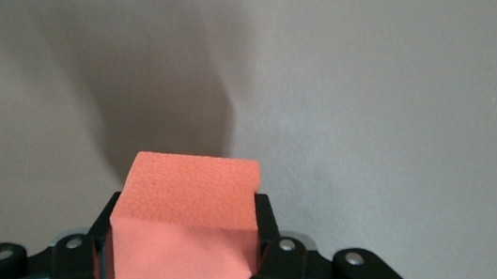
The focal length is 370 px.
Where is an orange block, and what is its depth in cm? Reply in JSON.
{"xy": [184, 214], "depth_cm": 13.4}
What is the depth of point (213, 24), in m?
0.20
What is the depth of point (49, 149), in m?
0.22
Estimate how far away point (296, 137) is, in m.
0.22
